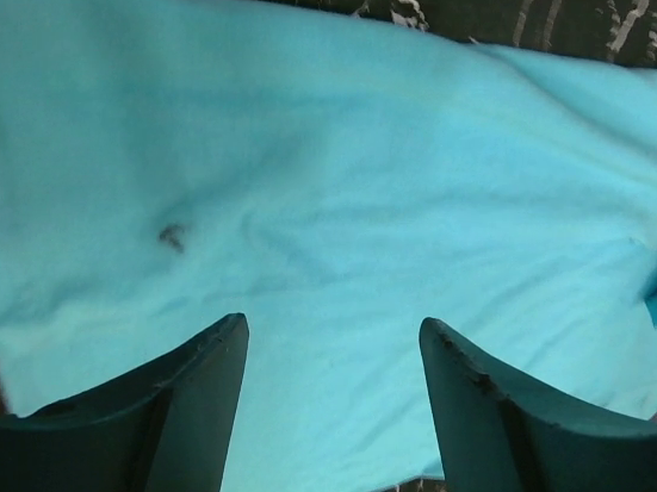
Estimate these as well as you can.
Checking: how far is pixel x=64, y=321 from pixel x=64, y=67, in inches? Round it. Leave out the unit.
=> 4
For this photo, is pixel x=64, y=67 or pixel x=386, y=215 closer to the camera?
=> pixel x=64, y=67
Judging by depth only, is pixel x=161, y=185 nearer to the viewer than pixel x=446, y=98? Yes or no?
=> Yes.
